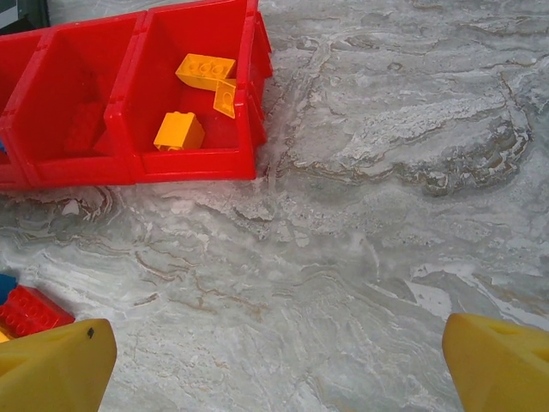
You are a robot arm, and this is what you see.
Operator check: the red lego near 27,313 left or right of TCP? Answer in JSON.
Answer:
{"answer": "left"}
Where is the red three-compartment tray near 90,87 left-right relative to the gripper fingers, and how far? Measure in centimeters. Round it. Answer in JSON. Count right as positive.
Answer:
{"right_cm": -23}
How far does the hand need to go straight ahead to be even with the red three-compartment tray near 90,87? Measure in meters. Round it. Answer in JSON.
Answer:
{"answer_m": 0.36}
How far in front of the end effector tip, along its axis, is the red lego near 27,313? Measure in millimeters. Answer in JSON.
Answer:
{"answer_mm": 157}
